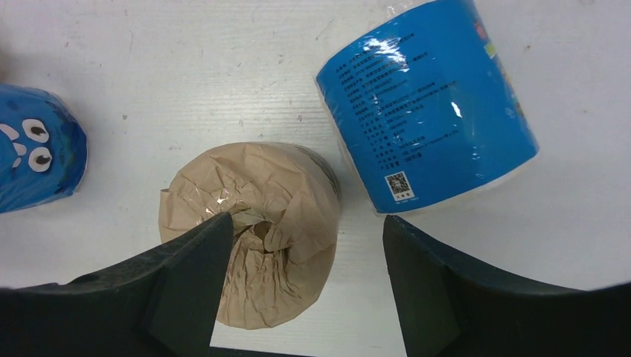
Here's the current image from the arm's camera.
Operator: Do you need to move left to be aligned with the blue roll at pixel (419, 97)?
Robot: no
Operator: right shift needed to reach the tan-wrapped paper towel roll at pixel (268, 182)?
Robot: no
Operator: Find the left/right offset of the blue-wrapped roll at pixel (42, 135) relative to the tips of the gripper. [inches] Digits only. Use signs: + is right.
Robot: -8.6
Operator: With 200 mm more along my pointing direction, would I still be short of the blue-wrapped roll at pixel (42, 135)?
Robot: no
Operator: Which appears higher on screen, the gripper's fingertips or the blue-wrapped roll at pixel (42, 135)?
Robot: the blue-wrapped roll at pixel (42, 135)
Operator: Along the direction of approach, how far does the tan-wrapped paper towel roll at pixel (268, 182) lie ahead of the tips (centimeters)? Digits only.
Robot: 2.6
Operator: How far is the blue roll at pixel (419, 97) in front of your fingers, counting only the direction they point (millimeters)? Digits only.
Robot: 56
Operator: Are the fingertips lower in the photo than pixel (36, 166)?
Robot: yes
